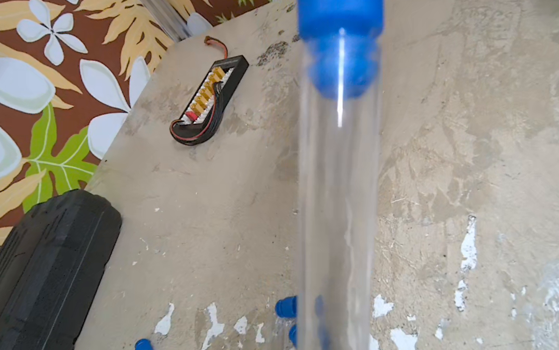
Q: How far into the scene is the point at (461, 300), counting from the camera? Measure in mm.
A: Approx. 218 mm.
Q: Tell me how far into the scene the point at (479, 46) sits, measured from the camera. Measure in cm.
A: Approx. 34.1 cm.
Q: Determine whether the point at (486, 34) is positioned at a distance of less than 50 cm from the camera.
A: Yes.
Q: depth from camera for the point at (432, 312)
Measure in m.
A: Approx. 0.224 m.
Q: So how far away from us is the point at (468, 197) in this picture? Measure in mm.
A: Approx. 257 mm.
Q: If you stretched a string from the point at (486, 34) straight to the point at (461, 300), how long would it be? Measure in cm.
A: Approx. 26.4 cm.
